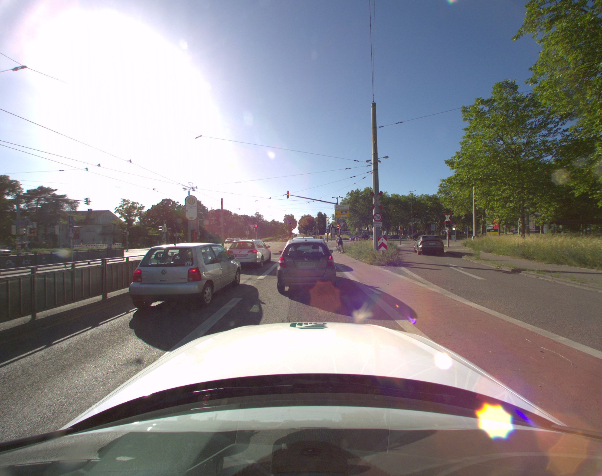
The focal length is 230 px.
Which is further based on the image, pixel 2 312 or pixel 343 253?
pixel 343 253

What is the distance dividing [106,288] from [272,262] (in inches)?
357

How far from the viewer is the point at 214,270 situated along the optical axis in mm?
5218

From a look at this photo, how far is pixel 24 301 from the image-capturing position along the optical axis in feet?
13.2

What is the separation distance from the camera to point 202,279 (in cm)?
492

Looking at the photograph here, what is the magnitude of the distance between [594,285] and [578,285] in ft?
1.47

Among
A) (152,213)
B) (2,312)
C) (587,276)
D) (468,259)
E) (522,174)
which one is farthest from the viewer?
(152,213)

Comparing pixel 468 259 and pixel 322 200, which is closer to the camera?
pixel 468 259

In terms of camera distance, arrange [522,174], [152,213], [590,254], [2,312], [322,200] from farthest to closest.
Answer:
[152,213] > [322,200] > [522,174] > [590,254] > [2,312]

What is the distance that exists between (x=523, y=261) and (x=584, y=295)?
722cm

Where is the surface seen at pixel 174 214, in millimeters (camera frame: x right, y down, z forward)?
(-37487, -6228, 64413)

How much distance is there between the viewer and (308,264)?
6106 mm

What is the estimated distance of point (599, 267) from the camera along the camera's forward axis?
8.53 meters

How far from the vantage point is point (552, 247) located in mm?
10674

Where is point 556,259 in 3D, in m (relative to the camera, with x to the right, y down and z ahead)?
(11.51, 1.03, 10.30)

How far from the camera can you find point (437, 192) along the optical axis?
4862cm

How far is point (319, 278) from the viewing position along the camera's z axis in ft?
19.6

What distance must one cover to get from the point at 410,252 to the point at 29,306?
858 inches

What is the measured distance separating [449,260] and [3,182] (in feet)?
321

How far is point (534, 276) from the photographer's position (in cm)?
858

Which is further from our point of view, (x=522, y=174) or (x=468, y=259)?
(x=522, y=174)

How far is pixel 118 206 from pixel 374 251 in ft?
248

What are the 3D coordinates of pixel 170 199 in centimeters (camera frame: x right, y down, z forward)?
(-3956, -1068, 6627)
